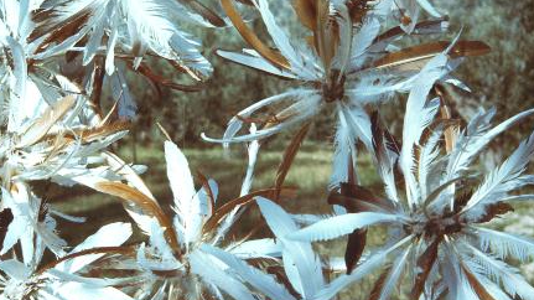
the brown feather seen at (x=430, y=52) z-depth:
136.1 centimetres
